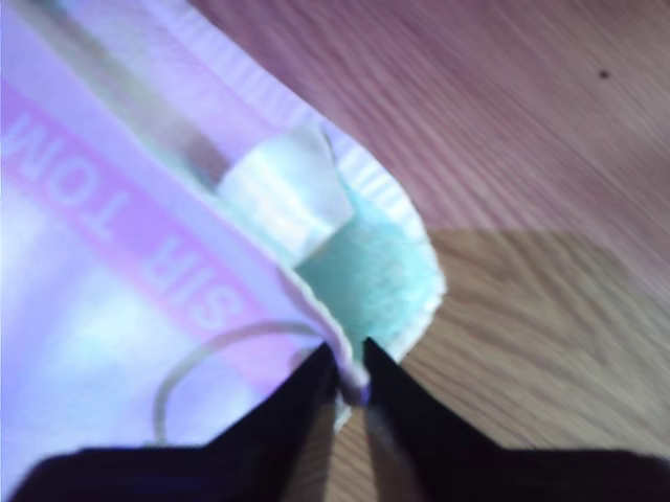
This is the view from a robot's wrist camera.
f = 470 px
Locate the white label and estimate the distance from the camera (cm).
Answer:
x=288, y=194, 15.1 centimetres
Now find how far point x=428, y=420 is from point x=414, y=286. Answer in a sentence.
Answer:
The real-world distance between point x=414, y=286 and point x=428, y=420 is approximately 7.5 centimetres.
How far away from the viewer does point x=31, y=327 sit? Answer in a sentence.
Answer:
From where the picture was taken, point x=31, y=327 is about 14.4 centimetres away.
